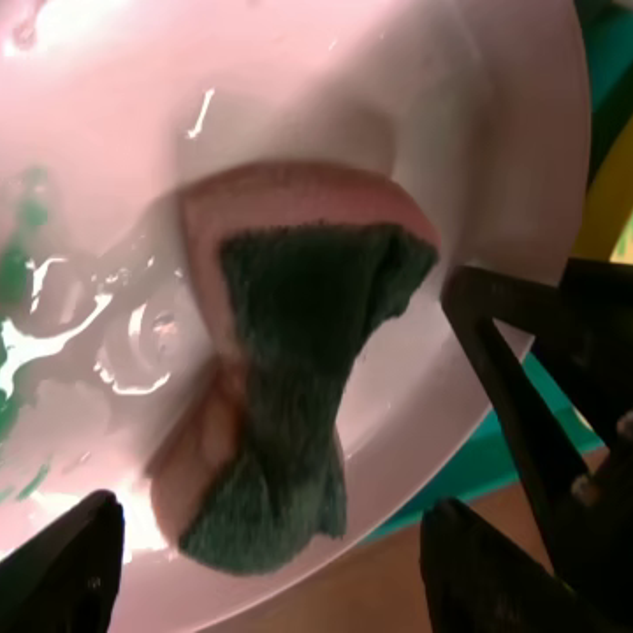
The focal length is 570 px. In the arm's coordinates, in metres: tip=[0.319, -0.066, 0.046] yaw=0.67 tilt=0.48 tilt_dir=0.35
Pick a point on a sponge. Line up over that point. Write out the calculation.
Sponge: at (299, 352)
Going straight down, the gripper lands at: (177, 357)
Offset right in the picture ≈ 0.017 m
Offset up in the picture ≈ 0.016 m
Picture right, in the arm's axes = (cos(yaw), sin(yaw)) = (cos(0.67), sin(0.67)) = (0.784, 0.621)
Picture up, in the arm's axes = (-sin(yaw), cos(yaw)) = (-0.621, 0.784)
Move = offset right · picture right + offset up · picture up = 0.017 · (0.784, 0.621) + 0.016 · (-0.621, 0.784) = (0.003, 0.023) m
Target = tip + move = (0.319, -0.066) + (0.003, 0.023) = (0.322, -0.043) m
Length of the move = √(0.003² + 0.023²) = 0.023 m
Lined up already (within 0.02 m)? 0.023 ≥ 0.02, so no
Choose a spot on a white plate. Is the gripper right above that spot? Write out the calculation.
White plate: at (62, 176)
Going straight down, the gripper lands at: (177, 357)
Offset right in the picture ≈ -0.017 m
Offset up in the picture ≈ 0.046 m
Picture right, in the arm's axes = (cos(yaw), sin(yaw)) = (cos(0.67), sin(0.67)) = (0.784, 0.621)
Picture up, in the arm's axes = (-sin(yaw), cos(yaw)) = (-0.621, 0.784)
Move = offset right · picture right + offset up · picture up = -0.017 · (0.784, 0.621) + 0.046 · (-0.621, 0.784) = (-0.042, 0.026) m
Target = tip + move = (0.319, -0.066) + (-0.042, 0.026) = (0.277, -0.040) m
Length of the move = √((-0.042)² + 0.026²) = 0.049 m
Lined up (within 0.02 m)? 0.049 ≥ 0.02, so no
